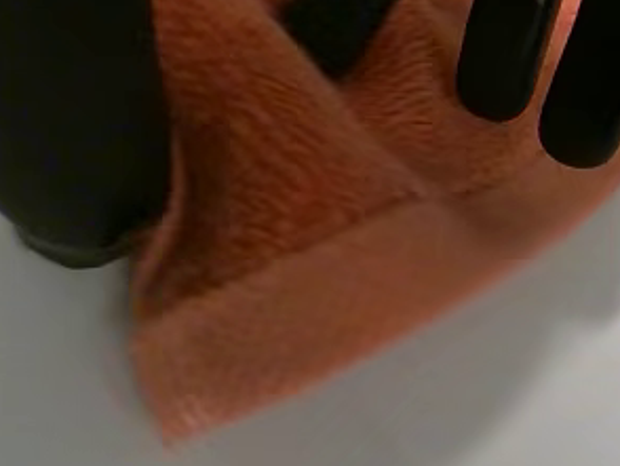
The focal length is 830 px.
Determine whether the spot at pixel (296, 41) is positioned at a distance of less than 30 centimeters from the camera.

yes

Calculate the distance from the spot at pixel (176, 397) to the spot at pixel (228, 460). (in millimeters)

10

